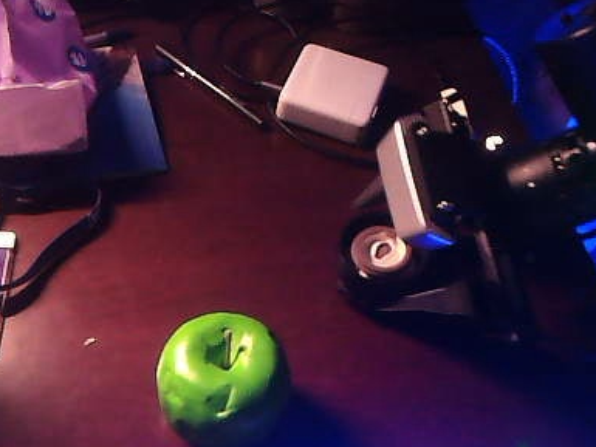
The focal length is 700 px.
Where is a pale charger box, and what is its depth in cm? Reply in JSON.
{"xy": [332, 92], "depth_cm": 59.4}
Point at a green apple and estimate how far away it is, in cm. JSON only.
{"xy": [223, 379], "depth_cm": 39.5}
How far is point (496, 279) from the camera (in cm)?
42.3
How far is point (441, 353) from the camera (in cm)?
48.7
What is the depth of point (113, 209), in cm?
55.4
